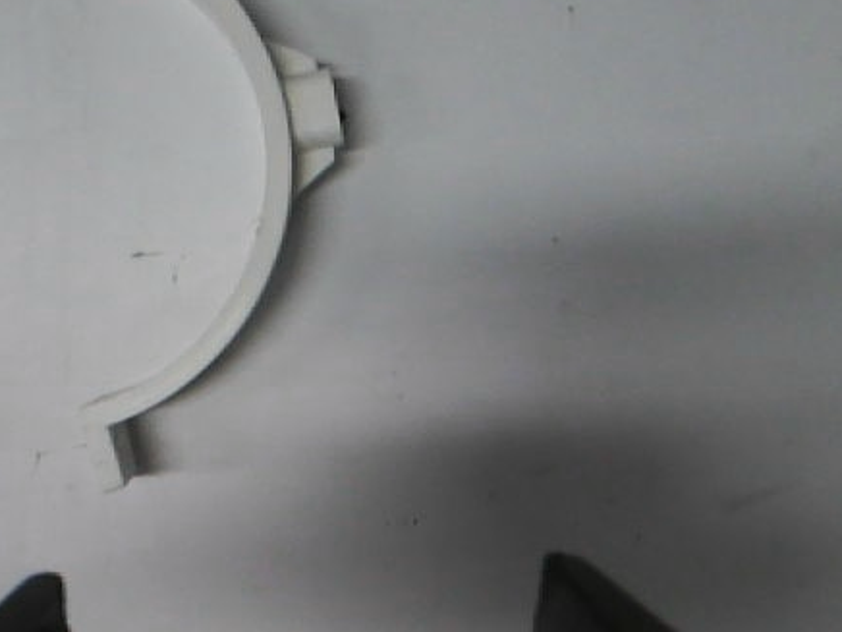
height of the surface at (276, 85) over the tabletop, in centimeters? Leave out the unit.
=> 2.0
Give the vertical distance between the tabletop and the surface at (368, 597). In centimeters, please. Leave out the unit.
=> 0.0
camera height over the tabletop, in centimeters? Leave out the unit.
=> 23.9
